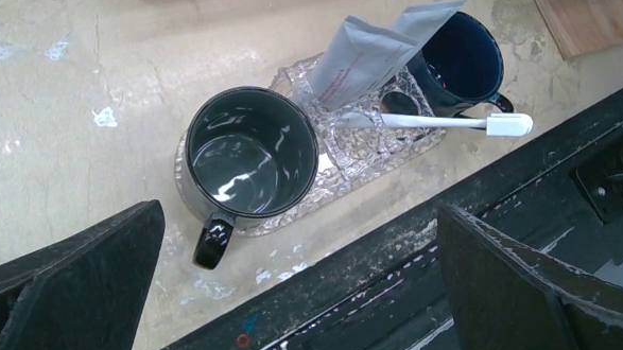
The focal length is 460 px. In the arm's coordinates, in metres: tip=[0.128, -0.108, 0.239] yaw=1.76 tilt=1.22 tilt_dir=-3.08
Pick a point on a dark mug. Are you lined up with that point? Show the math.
Dark mug: at (251, 144)
Spot straight below the gripper: (224, 259)
Gap right in the picture ≈ 0.023 m
Gap up in the picture ≈ 0.099 m
Picture right, in the arm's axes = (cos(yaw), sin(yaw)) = (cos(1.76), sin(1.76)) = (-0.188, 0.982)
Picture up, in the arm's axes = (-sin(yaw), cos(yaw)) = (-0.982, -0.188)
Move = gap right × picture right + gap up × picture up = 0.023 × (-0.188, 0.982) + 0.099 × (-0.982, -0.188) = (-0.102, 0.004) m
Goal = tip + move = (0.128, -0.108) + (-0.102, 0.004) = (0.026, -0.104) m
Distance to move = √((-0.102)² + 0.004²) = 0.102 m
Lined up (within 0.02 m)? 0.102 ≥ 0.02, so no
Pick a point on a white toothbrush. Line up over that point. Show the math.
White toothbrush: at (504, 123)
Spot straight below the gripper: (224, 259)
Gap right in the picture ≈ 0.173 m
Gap up in the picture ≈ 0.089 m
Picture right, in the arm's axes = (cos(yaw), sin(yaw)) = (cos(1.76), sin(1.76)) = (-0.188, 0.982)
Picture up, in the arm's axes = (-sin(yaw), cos(yaw)) = (-0.982, -0.188)
Move = gap right × picture right + gap up × picture up = 0.173 × (-0.188, 0.982) + 0.089 × (-0.982, -0.188) = (-0.120, 0.153) m
Goal = tip + move = (0.128, -0.108) + (-0.120, 0.153) = (0.008, 0.045) m
Distance to move = √((-0.120)² + 0.153²) = 0.194 m
Lined up before the move (within 0.02 m)? 0.194 ≥ 0.02, so no
